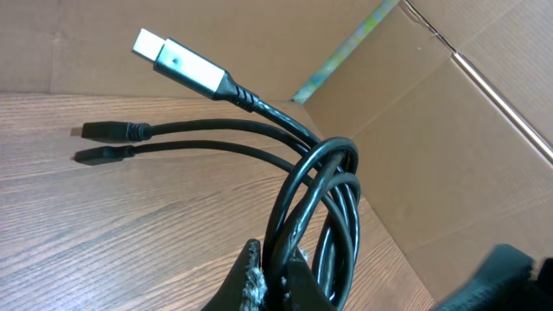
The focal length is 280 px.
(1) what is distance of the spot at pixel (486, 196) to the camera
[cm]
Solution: 69.3 centimeters
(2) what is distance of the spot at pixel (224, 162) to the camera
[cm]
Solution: 63.5 centimeters
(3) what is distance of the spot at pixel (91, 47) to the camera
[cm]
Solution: 45.9 centimeters
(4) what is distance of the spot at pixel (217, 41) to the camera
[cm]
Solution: 58.7 centimeters
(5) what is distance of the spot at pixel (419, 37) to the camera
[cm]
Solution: 74.5 centimeters
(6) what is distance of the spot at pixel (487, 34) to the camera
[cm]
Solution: 65.0 centimeters
